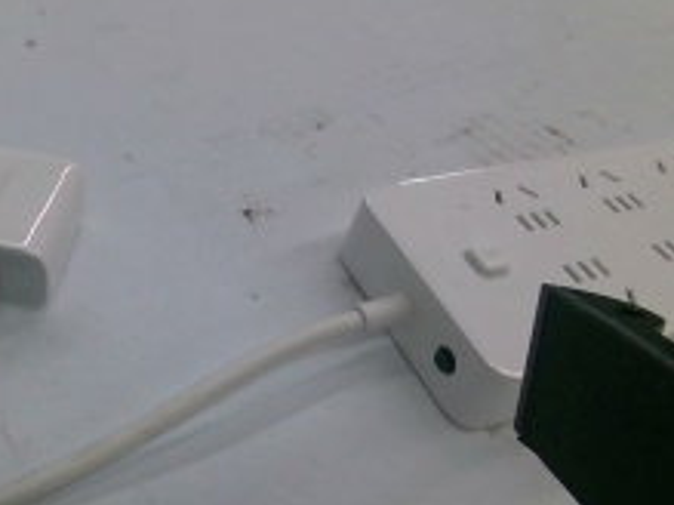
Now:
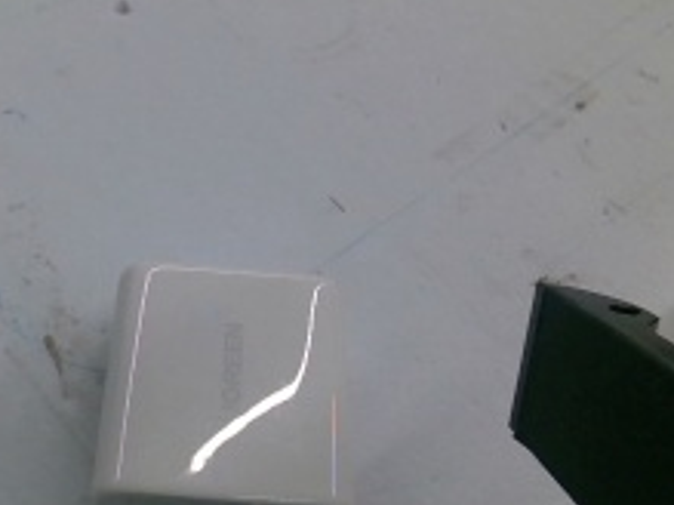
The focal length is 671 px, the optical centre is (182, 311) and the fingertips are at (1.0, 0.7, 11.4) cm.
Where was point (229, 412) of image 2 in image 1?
out of view
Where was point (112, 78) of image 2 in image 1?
[8, 78]
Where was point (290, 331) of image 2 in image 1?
[41, 183]
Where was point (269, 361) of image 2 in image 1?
[21, 193]
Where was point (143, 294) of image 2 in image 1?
out of view
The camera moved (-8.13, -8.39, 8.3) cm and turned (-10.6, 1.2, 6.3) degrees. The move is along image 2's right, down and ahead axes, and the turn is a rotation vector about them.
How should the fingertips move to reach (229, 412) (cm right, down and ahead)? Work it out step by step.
Same point in image 1: out of view, so can't triangulate
Estimated depth: about 12.3 cm
Right of the camera = (x - centre x) * depth / focal length = (229 - 182) * 12.3 / 671 = 0.9 cm
Down from the camera = (y - centre y) * depth / focal length = (412 - 311) * 12.3 / 671 = 1.9 cm
Offset = (right, down, depth) - fingertips = (0.9, 1.9, 12.3) - (1.0, 0.7, 11.4) = (-0.1, 1.2, 0.9) cm
Would the fingertips close on that exact spot? maybe
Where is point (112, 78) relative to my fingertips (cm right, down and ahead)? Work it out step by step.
Same point in image 1: (8, 78)
Lens distortion: small
With the camera's turn undone = (8, 78) rotated by (10.6, -1.2, -6.3) degrees = (-57, -50)
Parallax in x = -57 - 112 = -169 px
Pixels from centre = -57 - 182 = -239 px
Depth = (focal length * move right - pixels from centre * move ahead) / parallax = (671 * (-8.13) - (-239) * 8.3) / (-169) = (-5455.23 - (-1983.7)) / (-169) = -3471.53 / (-169) = 20.5 cm
Right of the camera = (x - centre x) * depth / focal length = (112 - 182) * 20.5 / 671 = -2.1 cm
Down from the camera = (y - centre y) * depth / focal length = (78 - 311) * 20.5 / 671 = -7.1 cm
Offset = (right, down, depth) - fingertips = (-2.1, -7.1, 20.5) - (1.0, 0.7, 11.4) = (-3.1, -7.8, 9.1) cm
Would the fingertips close on that exact spot? no
